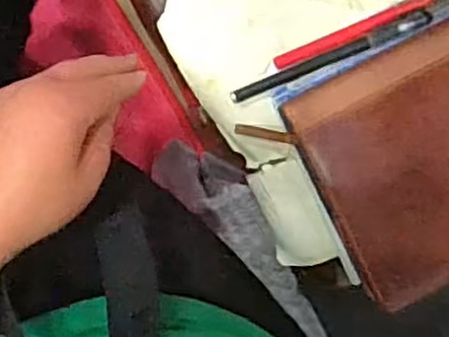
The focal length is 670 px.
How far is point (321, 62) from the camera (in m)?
0.44
